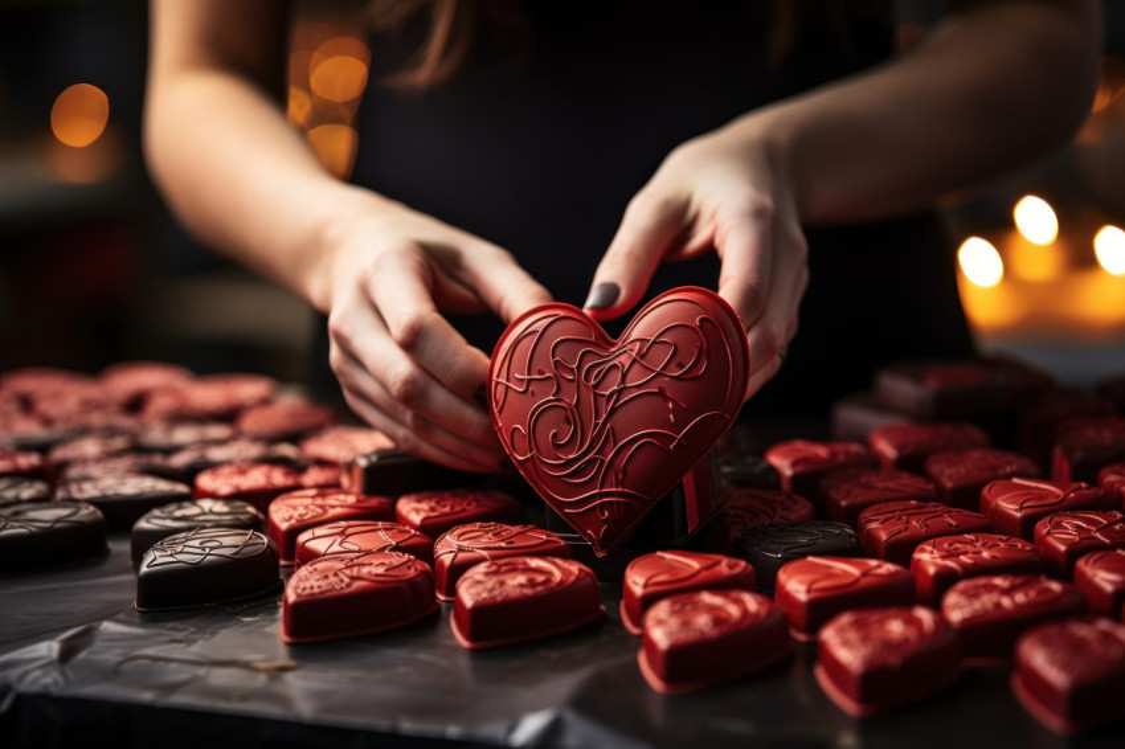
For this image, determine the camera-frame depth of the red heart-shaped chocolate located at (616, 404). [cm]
59.2 centimeters
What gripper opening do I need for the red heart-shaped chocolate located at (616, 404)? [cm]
10.2 centimeters
